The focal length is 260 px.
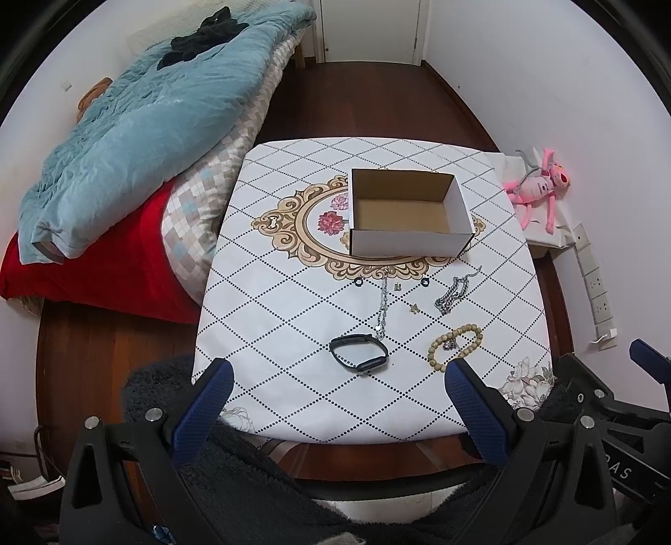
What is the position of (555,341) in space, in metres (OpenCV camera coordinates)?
(0.863, 0.222, 0.731)

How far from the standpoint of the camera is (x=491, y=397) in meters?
0.074

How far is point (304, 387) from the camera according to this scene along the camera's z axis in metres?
0.321

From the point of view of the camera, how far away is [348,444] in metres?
0.296

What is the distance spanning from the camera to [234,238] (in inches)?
16.06

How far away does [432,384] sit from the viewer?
0.317 m

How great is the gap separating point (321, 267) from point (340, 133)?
43.69 inches

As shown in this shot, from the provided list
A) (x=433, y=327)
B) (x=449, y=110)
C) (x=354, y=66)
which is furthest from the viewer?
(x=354, y=66)

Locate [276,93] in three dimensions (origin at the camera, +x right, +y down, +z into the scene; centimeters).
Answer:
(-43.1, -134.9, 140.9)

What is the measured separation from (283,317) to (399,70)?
231.9 centimetres

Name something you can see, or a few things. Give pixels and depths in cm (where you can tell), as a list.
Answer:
- black watch (359,352): 33.7 cm
- thick silver chain bracelet (453,294)
- blue quilt (139,126)
- wooden bead bracelet (455,347)
- white diamond-pattern cloth (294,336): 34.8 cm
- thin silver chain (383,306)

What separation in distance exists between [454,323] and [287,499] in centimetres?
32.7

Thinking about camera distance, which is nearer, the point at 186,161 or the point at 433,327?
the point at 433,327

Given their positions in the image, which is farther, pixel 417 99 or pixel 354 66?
pixel 354 66

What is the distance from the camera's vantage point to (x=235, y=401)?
31.3 cm

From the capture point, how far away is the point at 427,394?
0.312 m

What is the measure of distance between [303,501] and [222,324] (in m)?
0.273

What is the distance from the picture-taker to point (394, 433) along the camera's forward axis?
0.294m
